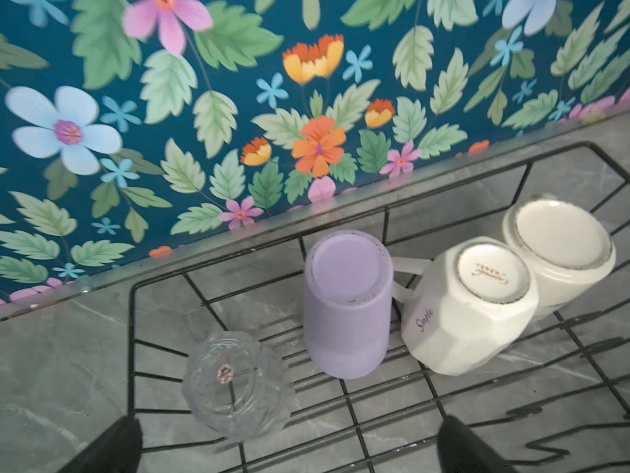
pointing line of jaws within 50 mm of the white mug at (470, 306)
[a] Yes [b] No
[b] No
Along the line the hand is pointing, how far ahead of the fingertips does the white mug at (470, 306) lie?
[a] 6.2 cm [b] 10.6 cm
[b] 10.6 cm
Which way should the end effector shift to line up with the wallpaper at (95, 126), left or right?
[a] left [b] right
[a] left
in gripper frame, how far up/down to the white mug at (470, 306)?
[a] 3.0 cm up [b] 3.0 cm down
[b] 3.0 cm down
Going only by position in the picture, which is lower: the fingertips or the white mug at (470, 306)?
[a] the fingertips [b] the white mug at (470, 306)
[a] the fingertips
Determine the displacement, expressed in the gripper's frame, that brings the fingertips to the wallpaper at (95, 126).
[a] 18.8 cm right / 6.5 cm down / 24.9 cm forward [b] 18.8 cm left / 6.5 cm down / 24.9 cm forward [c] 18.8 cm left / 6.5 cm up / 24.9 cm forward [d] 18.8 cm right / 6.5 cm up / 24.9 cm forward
[c] 18.8 cm left / 6.5 cm up / 24.9 cm forward
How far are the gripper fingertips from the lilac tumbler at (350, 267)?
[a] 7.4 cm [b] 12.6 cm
[b] 12.6 cm
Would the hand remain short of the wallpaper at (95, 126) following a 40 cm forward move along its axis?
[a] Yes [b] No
[b] No
